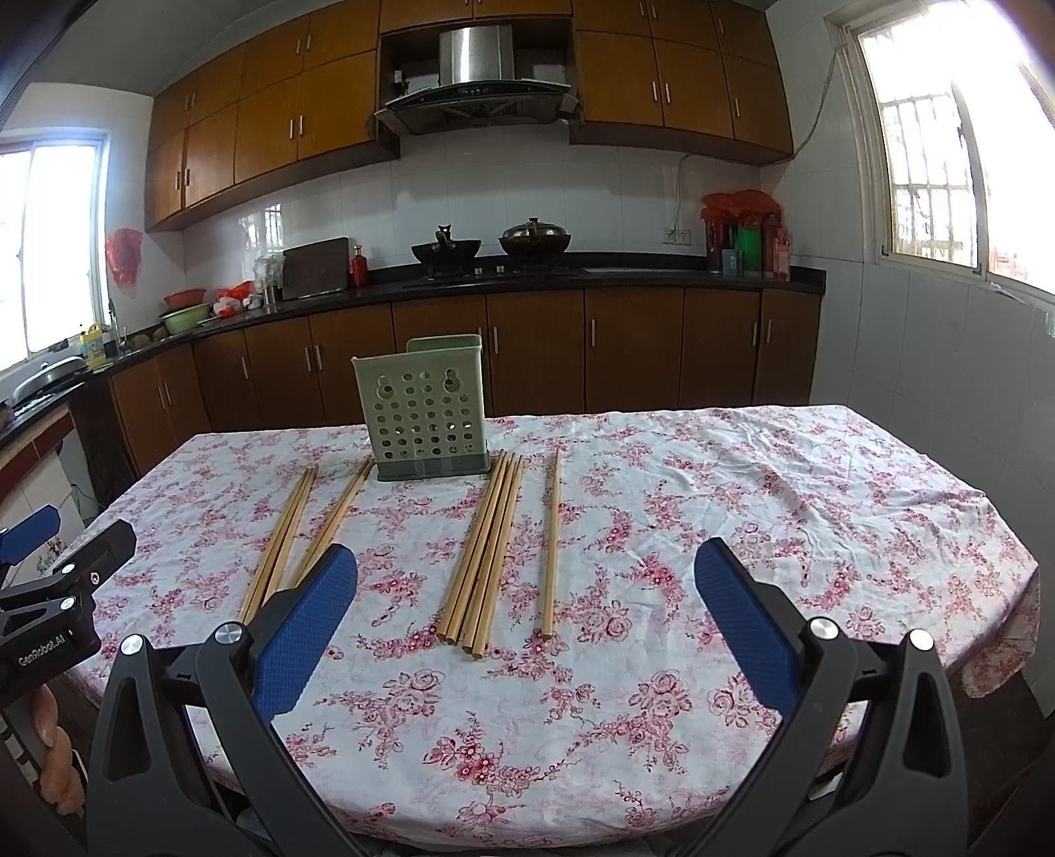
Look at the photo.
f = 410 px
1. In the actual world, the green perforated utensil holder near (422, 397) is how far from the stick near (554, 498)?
Straight line: 17.0 cm.
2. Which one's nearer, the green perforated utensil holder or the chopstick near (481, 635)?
The chopstick.
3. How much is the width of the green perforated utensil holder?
Best guess: 13.0 cm.
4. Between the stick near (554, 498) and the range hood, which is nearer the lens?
Looks like the stick.
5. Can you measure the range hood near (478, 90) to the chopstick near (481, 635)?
I get 187.6 cm.
